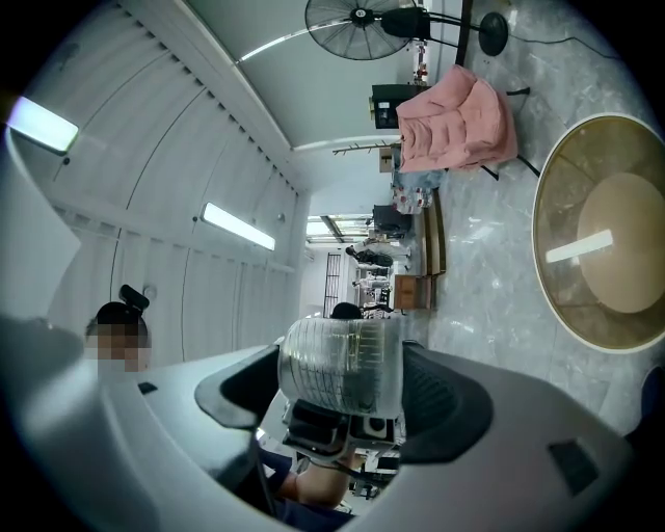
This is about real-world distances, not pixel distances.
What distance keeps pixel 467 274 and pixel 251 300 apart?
3038 millimetres

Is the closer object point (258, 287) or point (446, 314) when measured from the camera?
point (446, 314)

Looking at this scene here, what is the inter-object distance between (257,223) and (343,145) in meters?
1.99

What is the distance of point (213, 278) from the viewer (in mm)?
1659

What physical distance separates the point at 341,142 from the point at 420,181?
1.49 metres

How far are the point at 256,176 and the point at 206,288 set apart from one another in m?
1.91

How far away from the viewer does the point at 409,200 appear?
8.274 feet

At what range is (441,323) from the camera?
81.32 inches

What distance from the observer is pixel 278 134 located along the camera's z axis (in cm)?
205.3

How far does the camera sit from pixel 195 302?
1.41 m

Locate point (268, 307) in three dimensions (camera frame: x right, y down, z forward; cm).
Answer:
(-123.9, 70.2, 275.8)

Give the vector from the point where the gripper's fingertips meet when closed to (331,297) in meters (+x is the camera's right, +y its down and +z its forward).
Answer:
(-0.131, 1.404, 7.899)

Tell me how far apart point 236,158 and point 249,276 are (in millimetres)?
1812

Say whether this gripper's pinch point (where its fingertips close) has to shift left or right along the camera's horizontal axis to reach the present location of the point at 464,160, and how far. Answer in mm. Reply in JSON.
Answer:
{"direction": "right", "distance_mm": 749}

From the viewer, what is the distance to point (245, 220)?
212.2cm

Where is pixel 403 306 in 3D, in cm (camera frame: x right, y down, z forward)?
(115.5, 60.8, 245.2)

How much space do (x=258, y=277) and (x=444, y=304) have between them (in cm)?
300.1

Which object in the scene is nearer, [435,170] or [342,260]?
[435,170]

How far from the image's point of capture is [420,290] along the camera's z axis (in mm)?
2540

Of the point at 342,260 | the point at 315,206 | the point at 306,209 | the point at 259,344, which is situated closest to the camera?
the point at 259,344

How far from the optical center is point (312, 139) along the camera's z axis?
2310mm

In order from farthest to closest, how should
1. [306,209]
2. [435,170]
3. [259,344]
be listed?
1. [306,209]
2. [259,344]
3. [435,170]

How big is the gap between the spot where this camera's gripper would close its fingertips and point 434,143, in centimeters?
157.0

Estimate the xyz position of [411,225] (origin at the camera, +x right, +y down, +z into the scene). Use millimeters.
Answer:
(1743, -987, 3239)

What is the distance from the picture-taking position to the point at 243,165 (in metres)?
1.92

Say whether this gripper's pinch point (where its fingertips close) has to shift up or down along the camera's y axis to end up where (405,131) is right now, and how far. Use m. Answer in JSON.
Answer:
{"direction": "up", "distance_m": 1.248}

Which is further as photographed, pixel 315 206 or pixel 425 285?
pixel 315 206
